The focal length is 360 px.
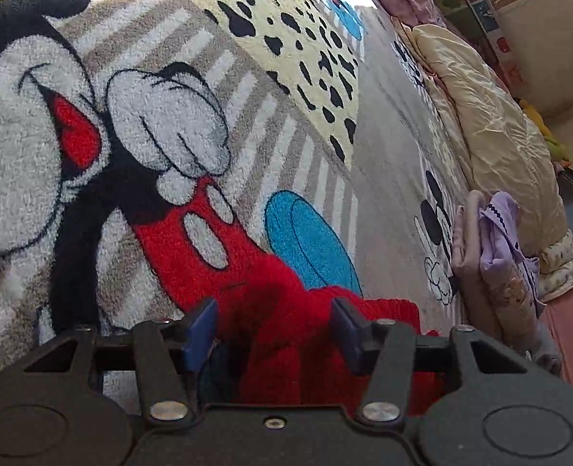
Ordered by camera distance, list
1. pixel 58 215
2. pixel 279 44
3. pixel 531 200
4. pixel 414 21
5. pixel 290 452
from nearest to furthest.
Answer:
pixel 290 452, pixel 58 215, pixel 279 44, pixel 531 200, pixel 414 21

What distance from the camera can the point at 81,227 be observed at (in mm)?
130

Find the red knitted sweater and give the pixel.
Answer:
[298, 346]

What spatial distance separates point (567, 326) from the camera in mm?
865

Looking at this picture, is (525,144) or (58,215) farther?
(525,144)

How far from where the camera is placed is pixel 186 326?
102 millimetres

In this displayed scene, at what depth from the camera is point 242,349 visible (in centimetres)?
15.9

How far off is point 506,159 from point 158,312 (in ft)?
3.207

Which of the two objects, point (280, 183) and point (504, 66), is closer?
point (280, 183)

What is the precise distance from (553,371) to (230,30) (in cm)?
68.4

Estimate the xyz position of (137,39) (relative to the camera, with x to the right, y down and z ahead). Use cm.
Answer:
(-8.9, -11.7, 18.0)

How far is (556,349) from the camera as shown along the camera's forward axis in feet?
1.556

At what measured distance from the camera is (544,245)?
0.969m

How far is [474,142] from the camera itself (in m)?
0.865

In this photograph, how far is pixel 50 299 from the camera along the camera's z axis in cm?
11.2

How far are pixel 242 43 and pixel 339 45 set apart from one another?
0.810 ft

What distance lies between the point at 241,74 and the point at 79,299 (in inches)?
7.77

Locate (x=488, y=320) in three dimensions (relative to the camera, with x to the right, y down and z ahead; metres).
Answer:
(0.334, 0.145, 0.512)
